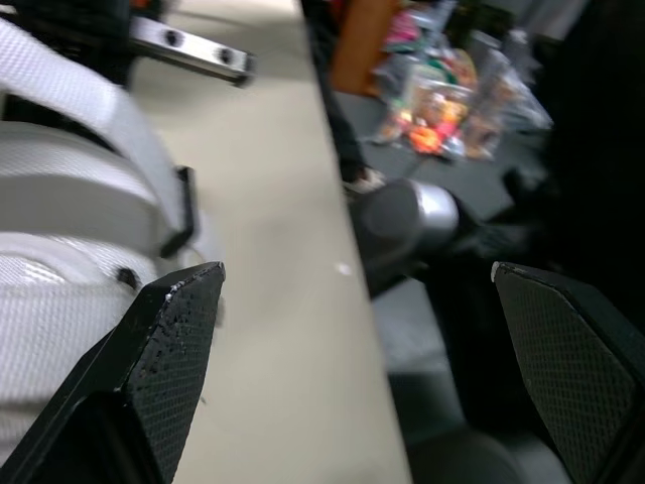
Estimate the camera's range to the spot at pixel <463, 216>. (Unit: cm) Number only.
39.4

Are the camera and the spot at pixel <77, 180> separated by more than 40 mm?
yes

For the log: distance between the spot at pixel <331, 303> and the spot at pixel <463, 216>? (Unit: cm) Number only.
27.0

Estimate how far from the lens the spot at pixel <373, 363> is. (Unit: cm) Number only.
15.6

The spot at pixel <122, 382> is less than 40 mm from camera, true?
no

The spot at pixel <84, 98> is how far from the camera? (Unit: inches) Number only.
3.7

